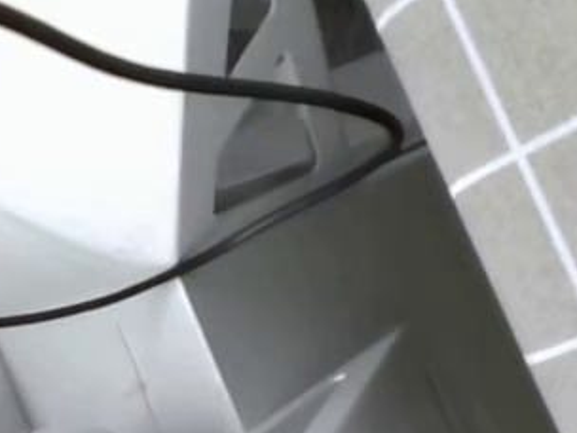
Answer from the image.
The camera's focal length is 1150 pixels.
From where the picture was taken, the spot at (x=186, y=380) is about 49.6 cm away.
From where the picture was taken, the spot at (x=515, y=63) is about 30.1 cm away.
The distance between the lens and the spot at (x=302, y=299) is 52.6 cm.
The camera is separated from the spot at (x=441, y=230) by 58.4 cm.
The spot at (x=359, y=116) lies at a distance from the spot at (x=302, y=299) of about 8.9 cm.
